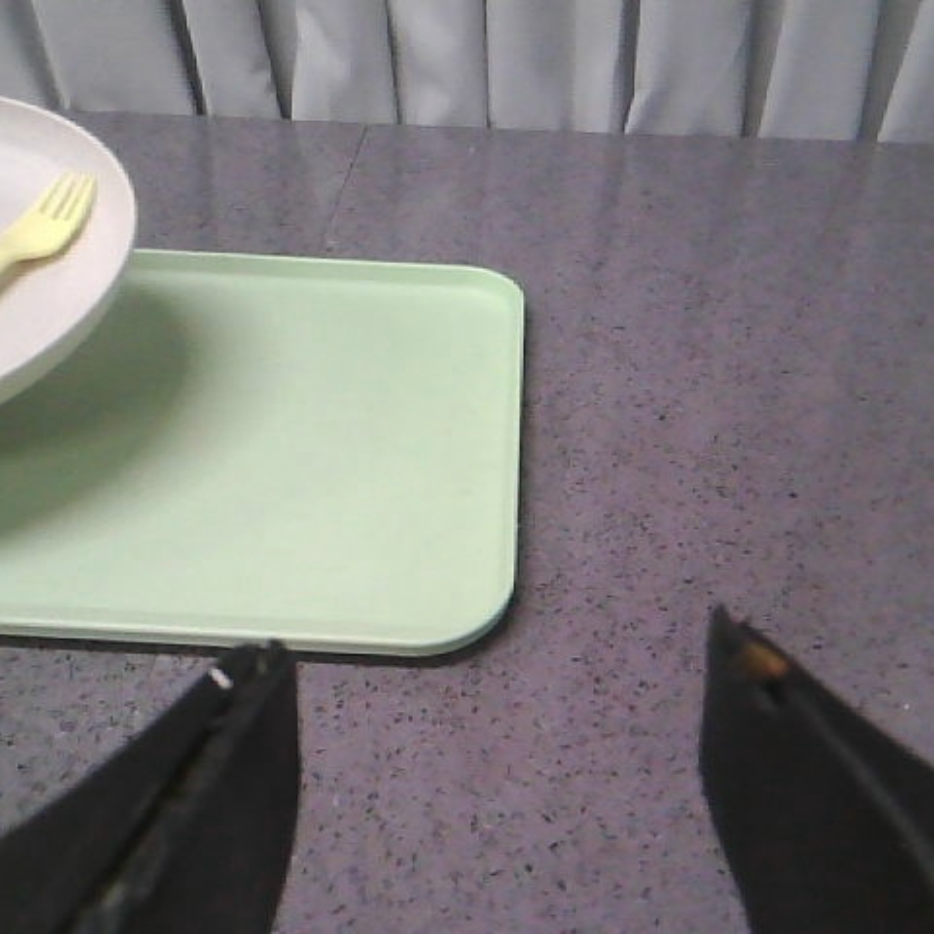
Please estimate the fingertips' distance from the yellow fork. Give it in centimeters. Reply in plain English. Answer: 37.9 cm in a straight line.
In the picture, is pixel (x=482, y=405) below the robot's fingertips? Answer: No.
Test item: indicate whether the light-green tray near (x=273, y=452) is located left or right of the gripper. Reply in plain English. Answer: I'm going with left.
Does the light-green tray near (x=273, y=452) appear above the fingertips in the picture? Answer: Yes.
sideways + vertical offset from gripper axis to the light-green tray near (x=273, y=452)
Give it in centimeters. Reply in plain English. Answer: The gripper should go 9.2 cm left and 7.6 cm down.
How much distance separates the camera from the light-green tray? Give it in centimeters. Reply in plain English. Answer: Estimated at 41.0 cm.
